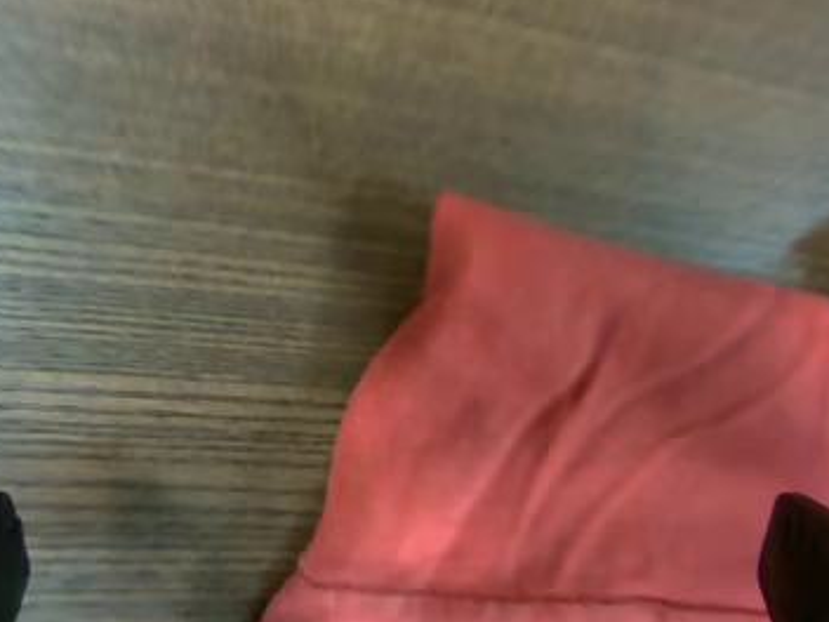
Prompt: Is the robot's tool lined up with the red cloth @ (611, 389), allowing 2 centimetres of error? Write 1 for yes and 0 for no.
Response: 0

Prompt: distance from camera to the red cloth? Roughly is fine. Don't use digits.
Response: fourteen centimetres

